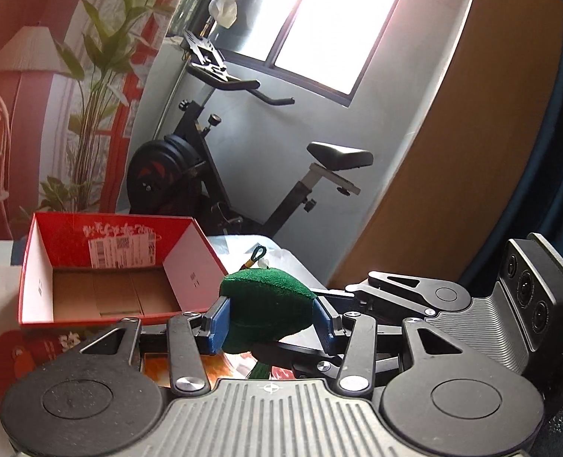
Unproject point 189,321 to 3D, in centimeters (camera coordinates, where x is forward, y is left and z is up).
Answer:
(9.4, 3.4, -3.4)

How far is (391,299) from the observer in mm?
157

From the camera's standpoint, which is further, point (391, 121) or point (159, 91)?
point (159, 91)

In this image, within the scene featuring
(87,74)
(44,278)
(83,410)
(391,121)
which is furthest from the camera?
(391,121)

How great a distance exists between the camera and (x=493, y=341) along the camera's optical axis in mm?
104

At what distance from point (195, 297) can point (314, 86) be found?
4.052 ft

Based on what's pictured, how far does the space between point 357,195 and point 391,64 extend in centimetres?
65.4

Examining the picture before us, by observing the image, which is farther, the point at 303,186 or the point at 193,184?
the point at 193,184

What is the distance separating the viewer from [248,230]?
1.127 meters

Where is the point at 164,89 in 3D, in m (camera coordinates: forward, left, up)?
(1.278, 0.628, 0.761)

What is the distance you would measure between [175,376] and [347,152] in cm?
88.8

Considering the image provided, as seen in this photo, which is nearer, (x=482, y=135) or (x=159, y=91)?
(x=482, y=135)

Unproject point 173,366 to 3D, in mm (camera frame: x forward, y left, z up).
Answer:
(65, 29, -37)

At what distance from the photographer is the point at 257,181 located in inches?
53.37

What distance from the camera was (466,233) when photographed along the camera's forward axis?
604mm

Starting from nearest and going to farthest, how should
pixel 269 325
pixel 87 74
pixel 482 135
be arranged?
pixel 269 325 → pixel 482 135 → pixel 87 74

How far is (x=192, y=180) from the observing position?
1.132 meters

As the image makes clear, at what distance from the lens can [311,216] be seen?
129.9 cm

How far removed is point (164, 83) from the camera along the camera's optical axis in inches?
49.35

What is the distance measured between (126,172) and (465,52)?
5.046 ft

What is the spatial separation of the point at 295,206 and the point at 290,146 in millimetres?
368

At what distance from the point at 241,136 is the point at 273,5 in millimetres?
901

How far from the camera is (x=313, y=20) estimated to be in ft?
4.009
